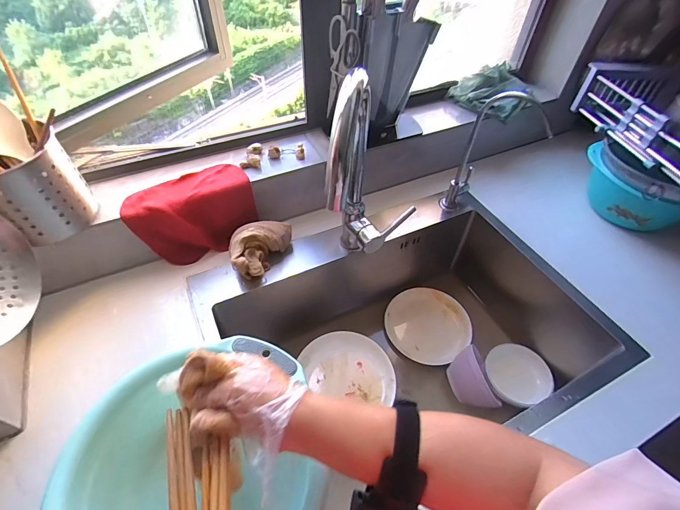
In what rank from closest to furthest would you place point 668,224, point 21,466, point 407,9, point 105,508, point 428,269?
point 105,508 → point 21,466 → point 407,9 → point 668,224 → point 428,269

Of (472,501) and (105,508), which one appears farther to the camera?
(105,508)

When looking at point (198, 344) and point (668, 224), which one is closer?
point (198, 344)

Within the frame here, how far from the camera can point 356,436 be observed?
30.2cm

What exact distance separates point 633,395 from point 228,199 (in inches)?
51.27

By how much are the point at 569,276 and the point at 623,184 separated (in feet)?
1.461

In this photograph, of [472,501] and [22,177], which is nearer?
[472,501]

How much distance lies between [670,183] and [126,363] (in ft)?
3.003

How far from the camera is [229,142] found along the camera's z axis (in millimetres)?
692

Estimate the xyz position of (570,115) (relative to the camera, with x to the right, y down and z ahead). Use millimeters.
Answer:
(524, -317, 821)

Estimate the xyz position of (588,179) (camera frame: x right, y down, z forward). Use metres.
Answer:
(0.535, -0.164, 0.778)

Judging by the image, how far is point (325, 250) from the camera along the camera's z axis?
0.736 m

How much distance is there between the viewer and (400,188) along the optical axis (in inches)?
33.35

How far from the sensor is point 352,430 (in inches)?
11.96

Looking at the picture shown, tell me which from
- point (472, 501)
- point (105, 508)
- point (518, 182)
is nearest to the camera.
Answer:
point (472, 501)

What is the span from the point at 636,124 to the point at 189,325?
872mm

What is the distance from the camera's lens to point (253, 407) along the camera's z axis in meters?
0.309

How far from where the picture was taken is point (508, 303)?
0.811m

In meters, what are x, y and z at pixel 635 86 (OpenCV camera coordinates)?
(0.647, -0.369, 0.788)

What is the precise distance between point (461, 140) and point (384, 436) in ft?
1.766

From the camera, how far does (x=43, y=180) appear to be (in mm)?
467

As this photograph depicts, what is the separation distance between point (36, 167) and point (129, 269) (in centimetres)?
20.7

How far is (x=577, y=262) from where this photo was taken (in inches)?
38.30
